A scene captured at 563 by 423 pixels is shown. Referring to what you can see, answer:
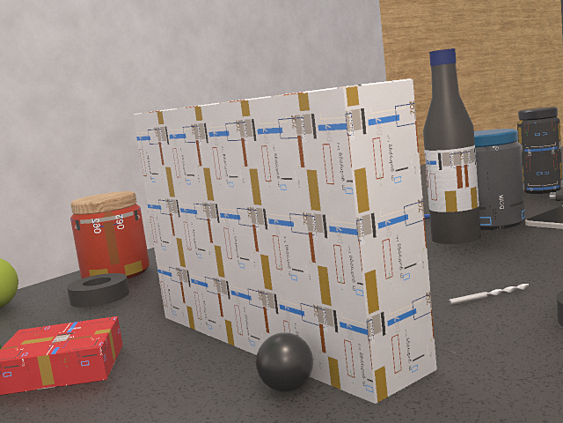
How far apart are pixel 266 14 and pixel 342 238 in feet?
3.924

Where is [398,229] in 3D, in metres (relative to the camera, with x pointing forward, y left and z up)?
(0.409, -0.076, -0.012)

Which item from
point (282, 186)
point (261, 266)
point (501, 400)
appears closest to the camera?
point (501, 400)

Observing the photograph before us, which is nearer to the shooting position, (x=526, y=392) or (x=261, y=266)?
(x=526, y=392)

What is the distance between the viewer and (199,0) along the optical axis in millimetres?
1344

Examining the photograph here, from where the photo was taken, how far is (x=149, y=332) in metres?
0.592

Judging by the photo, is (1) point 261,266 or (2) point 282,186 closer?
(2) point 282,186

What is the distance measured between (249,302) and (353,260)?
0.132 meters

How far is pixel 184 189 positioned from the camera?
545 mm

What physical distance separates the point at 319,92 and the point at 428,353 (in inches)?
7.60

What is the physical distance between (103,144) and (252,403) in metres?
0.857

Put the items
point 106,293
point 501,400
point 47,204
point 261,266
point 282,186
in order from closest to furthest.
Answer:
point 501,400, point 282,186, point 261,266, point 106,293, point 47,204

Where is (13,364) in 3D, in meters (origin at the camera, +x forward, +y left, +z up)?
(0.488, 0.205, -0.117)

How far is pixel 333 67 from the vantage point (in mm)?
1685

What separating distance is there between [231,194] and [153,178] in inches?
5.03

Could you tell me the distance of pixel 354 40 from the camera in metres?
1.747

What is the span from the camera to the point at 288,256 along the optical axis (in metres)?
0.446

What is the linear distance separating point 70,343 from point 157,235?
137 mm

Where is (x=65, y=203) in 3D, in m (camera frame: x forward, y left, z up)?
(1.134, 0.385, 0.015)

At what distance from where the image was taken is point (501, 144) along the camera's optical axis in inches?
31.46

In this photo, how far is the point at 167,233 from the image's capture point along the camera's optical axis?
0.586 metres

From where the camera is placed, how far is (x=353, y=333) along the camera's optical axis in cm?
40.9

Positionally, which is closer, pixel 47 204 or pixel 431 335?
pixel 431 335
